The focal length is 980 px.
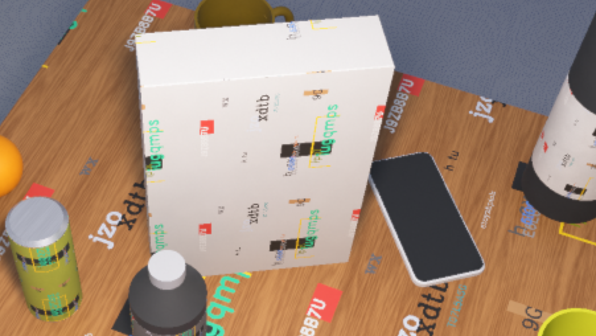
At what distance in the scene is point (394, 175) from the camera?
102.8 centimetres

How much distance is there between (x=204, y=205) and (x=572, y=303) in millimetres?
374

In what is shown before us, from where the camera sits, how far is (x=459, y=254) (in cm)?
97.3

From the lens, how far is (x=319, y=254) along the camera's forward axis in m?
0.94

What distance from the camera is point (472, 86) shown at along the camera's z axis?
2314mm

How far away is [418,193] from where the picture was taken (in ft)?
3.33

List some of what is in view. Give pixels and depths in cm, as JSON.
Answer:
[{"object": "phone", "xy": [424, 220], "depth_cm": 99.5}, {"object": "box", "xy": [260, 139], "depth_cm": 79.1}]

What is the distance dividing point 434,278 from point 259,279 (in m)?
0.17

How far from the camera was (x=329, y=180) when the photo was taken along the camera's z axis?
0.85 m

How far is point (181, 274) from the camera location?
2.548ft

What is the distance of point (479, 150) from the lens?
3.507 feet

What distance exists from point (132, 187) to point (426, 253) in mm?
303

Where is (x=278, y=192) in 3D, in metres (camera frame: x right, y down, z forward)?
(-0.017, 0.021, 0.853)

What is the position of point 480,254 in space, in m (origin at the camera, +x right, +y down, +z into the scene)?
(0.178, 0.085, 0.976)
